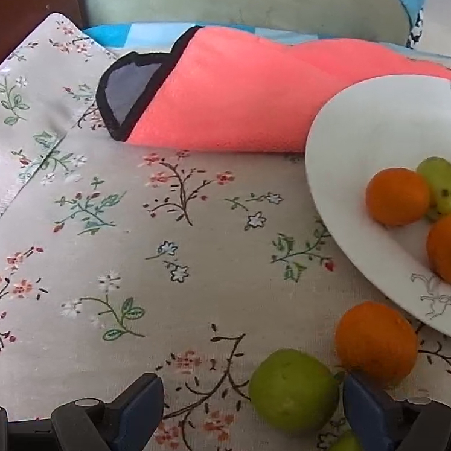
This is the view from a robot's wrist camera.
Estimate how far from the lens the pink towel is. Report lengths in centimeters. approx. 25 cm
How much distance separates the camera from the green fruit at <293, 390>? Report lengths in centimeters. approx. 16 cm
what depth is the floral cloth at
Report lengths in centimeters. approx. 21 cm
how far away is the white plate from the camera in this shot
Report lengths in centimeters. approx. 26 cm
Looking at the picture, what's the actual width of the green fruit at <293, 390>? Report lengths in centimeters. approx. 3 cm
